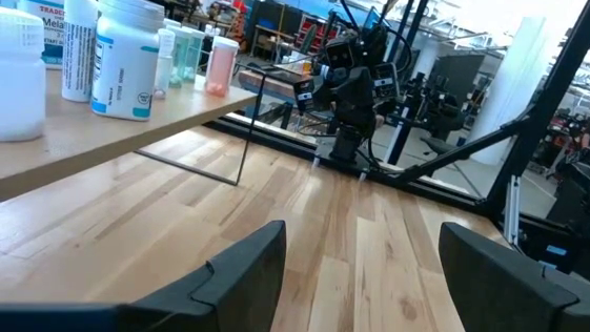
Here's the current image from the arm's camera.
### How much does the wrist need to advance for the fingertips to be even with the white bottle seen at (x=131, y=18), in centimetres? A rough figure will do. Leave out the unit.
15

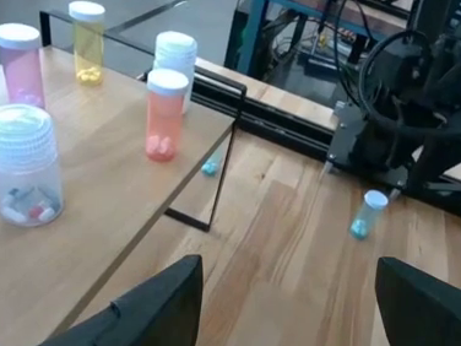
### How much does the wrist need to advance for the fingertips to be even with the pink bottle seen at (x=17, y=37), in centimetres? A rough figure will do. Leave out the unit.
18

